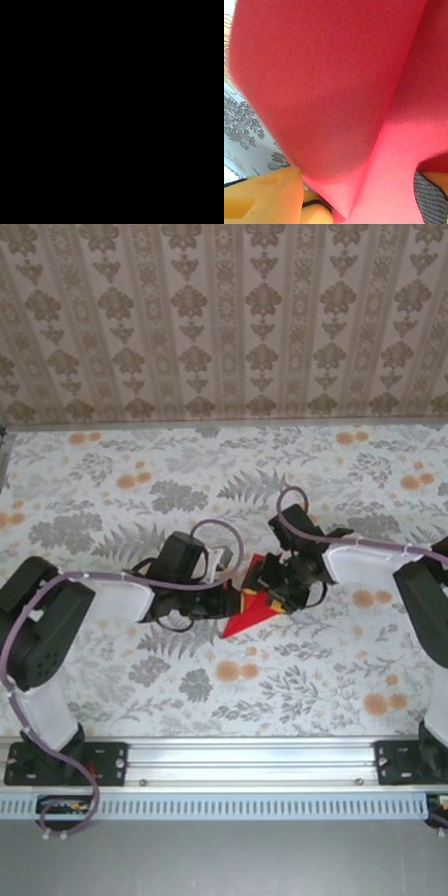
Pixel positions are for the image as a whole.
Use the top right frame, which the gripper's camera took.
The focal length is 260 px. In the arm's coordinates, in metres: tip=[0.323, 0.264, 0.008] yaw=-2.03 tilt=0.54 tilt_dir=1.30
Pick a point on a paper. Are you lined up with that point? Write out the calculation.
Paper: at (368, 38)
Going straight down, the gripper lands at: (372, 168)
Gap right in the image ≈ -0.002 m
Gap up in the image ≈ 0.051 m
Image right, in the arm's axes = (cos(yaw), sin(yaw)) = (cos(-2.03), sin(-2.03)) = (-0.443, -0.896)
Image up, in the arm's axes = (-sin(yaw), cos(yaw)) = (0.896, -0.443)
Move = gap right × image right + gap up × image up = -0.002 × (-0.443, -0.896) + 0.051 × (0.896, -0.443) = (0.047, -0.021) m
New position = tip + move = (0.323, 0.264) + (0.047, -0.021) = (0.370, 0.243) m
Length of the move = √(0.047² + (-0.021)²) = 0.051 m
Lined up (within 0.02 m)? 0.051 ≥ 0.02, so no
